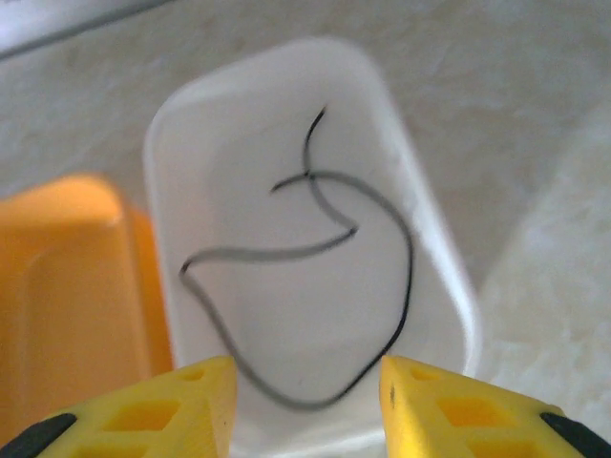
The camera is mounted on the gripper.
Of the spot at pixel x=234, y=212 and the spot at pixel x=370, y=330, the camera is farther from the spot at pixel x=234, y=212.
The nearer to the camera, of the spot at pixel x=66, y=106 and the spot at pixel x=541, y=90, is the spot at pixel x=541, y=90.
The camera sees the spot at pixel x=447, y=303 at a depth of 0.25 metres.
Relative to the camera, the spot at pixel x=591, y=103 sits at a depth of 0.27 metres.
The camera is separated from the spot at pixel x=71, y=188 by 0.27 metres.
